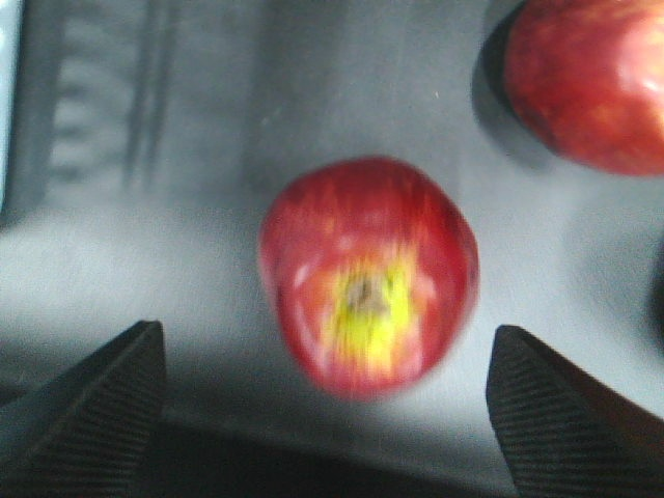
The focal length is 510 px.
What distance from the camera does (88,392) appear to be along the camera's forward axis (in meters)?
0.085

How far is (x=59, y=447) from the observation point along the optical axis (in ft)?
0.246

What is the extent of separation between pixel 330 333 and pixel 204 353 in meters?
0.109

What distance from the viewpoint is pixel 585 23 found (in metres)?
0.138

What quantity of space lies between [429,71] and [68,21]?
0.146 metres

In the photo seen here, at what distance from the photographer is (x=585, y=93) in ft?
0.468

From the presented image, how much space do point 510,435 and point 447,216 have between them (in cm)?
6.6

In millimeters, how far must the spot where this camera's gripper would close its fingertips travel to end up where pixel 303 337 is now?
29

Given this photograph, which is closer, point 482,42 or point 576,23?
point 576,23

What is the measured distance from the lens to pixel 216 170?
215mm

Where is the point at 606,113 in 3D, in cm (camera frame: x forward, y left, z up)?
(14.1, -7.3, 3.2)

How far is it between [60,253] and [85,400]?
16.9cm

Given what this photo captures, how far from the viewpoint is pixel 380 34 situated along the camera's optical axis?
7.87 inches

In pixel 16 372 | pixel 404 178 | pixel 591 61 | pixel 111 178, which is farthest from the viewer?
pixel 16 372

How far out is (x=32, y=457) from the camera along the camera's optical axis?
6.8 cm

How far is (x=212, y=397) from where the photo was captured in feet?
0.779

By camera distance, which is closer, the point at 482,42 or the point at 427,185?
the point at 427,185

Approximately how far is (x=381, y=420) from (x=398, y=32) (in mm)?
163

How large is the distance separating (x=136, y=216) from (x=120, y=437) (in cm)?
14.2

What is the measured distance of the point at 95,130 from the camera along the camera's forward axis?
217mm

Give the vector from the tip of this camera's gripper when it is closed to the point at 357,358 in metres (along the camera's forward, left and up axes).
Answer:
(0.023, -0.006, -0.005)

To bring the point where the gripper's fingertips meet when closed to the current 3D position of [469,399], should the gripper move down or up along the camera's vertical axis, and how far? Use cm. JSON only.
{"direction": "down", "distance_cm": 4.2}

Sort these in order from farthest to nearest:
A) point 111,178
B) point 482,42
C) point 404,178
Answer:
point 111,178
point 482,42
point 404,178

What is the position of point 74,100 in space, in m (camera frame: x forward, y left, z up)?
(0.216, 0.109, 0.055)

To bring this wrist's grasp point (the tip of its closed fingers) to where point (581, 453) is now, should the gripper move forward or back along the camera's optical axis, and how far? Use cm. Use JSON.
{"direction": "back", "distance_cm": 3.6}

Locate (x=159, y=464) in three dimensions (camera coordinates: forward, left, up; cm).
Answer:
(21.4, 7.3, -9.5)

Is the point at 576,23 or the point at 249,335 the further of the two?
the point at 249,335
